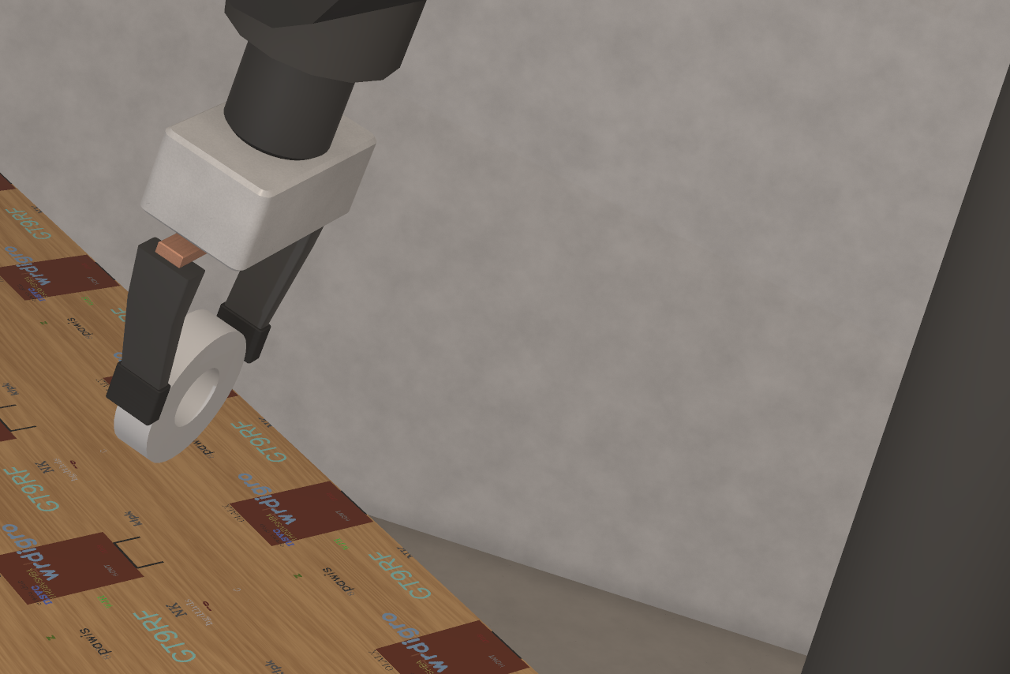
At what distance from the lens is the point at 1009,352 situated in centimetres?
75.4

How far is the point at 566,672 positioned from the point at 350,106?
762 mm

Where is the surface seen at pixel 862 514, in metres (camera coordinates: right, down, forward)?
(0.124, 0.061, 0.822)

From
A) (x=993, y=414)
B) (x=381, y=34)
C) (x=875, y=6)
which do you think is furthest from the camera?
(x=875, y=6)

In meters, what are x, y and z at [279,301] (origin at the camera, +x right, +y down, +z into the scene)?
(-0.104, -0.016, 1.103)

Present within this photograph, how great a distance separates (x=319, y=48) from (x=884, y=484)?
0.299 m

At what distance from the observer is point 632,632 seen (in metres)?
3.100

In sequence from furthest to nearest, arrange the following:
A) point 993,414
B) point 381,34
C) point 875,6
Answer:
point 875,6
point 381,34
point 993,414

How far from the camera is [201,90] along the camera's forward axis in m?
3.049

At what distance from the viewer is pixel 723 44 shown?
282.4cm

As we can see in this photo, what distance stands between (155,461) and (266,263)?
0.340 feet

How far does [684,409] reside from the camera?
303.3 cm

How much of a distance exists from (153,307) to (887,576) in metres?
0.354

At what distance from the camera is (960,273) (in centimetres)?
76.6

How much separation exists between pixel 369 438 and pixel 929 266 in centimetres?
79.7

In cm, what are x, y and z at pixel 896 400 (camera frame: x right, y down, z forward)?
(13.4, 2.2, 81.2)

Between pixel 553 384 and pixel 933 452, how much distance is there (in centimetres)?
229.2

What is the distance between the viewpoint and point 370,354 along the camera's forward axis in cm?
313.4

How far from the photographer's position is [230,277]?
3148 millimetres

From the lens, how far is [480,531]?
319.5 centimetres

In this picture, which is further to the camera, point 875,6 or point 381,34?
point 875,6

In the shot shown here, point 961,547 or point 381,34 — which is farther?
point 381,34
